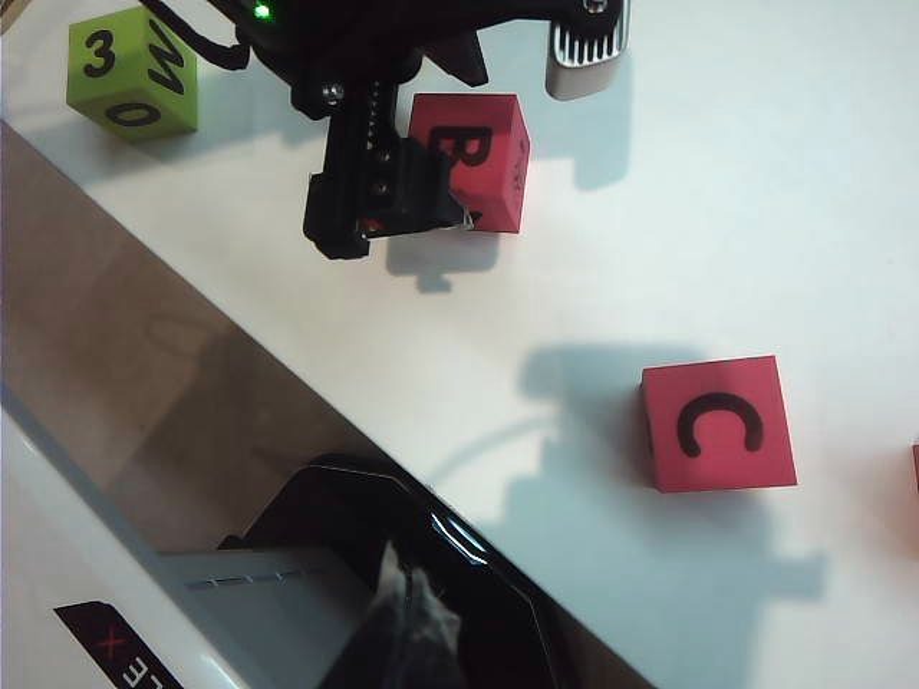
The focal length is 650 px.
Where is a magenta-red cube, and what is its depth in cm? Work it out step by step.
Pixel: (477, 128)
Endpoints: (469, 94), (469, 207)
Size in pixels = 207 - 94 = 113 px
Real size ≈ 5.3 cm
Depth = focal length * real size / size in pixels = 650 * 5.3 / 113 = 30.5 cm
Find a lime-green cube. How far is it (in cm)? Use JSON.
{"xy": [132, 71], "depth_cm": 36.1}
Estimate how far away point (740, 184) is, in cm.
32.5
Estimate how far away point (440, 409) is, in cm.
33.9
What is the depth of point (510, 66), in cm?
36.5
